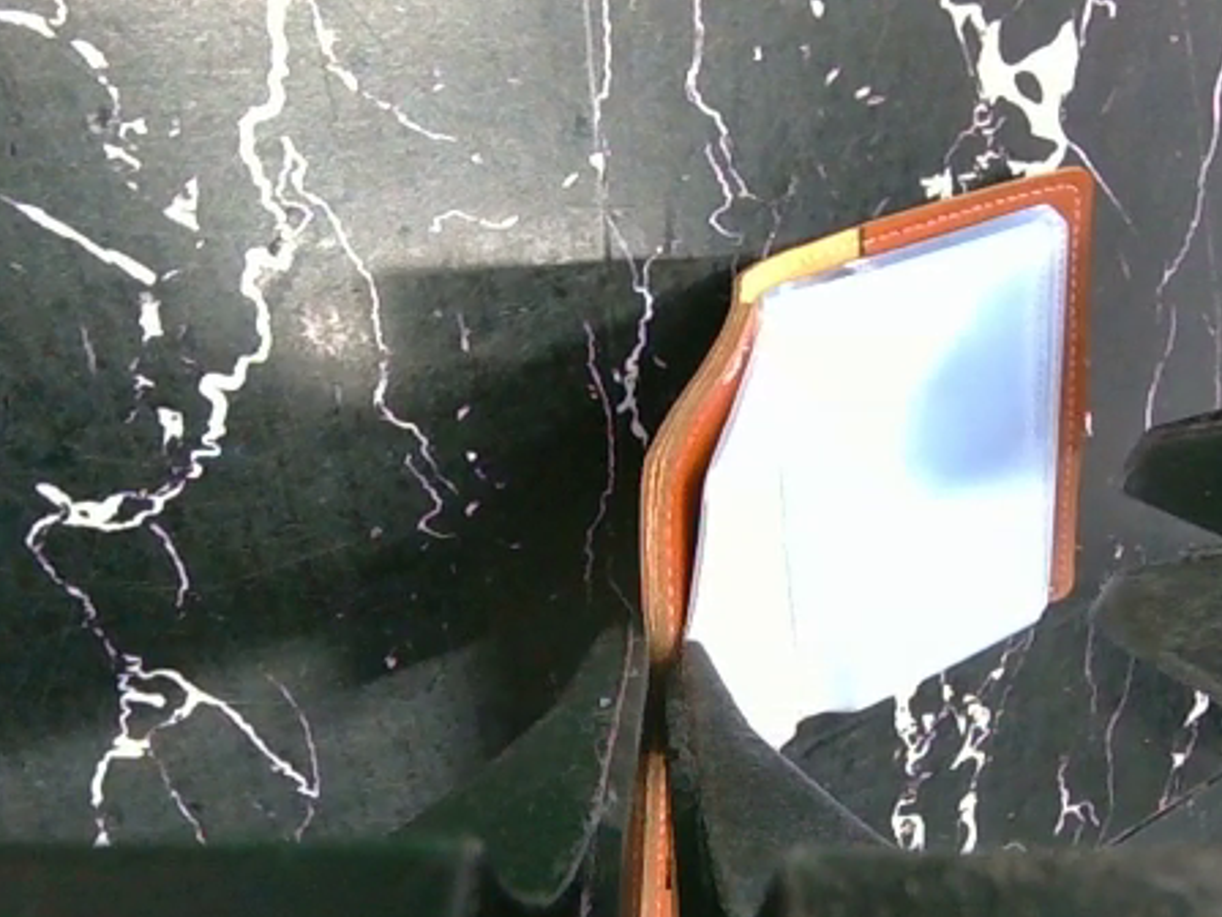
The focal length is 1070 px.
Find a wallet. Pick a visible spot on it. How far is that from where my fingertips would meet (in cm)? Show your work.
Where the fingertips would meet: at (654, 654), depth ≈ 14.9 cm
Wallet: at (866, 462), depth ≈ 20.1 cm
Ahead = object depth - fingertip depth = 20.1 - 14.9 = 5.2 cm
Right of the fingertips ≈ 3.9 cm
Down from the fingertips ≈ -2.9 cm
Straight-line distance = sqrt(ahead^2 + right^2 + down^2) = sqrt(5.2^2 + 3.9^2 + (-2.9)^2) = 7.1 cm
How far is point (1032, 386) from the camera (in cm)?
22.2
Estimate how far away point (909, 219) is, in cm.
20.1
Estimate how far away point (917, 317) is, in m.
0.195
